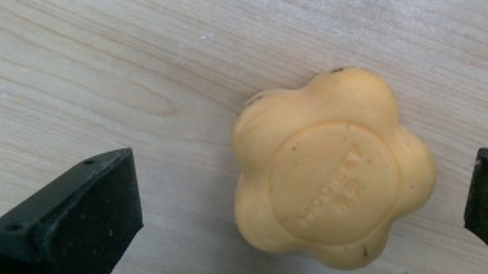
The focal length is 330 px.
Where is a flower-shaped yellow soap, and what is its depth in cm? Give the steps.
Position in the image: (340, 167)
Endpoints: (236, 203), (424, 144)
Apparent size = √((424 - 236)² + (203 - 144)²) = 197 px
True size ≈ 5.9 cm
Depth = focal length · true size / apparent size = 330 · 5.9 / 197 = 9.9 cm
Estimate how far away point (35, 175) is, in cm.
12.7
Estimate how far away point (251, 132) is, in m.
0.095
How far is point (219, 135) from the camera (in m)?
0.124
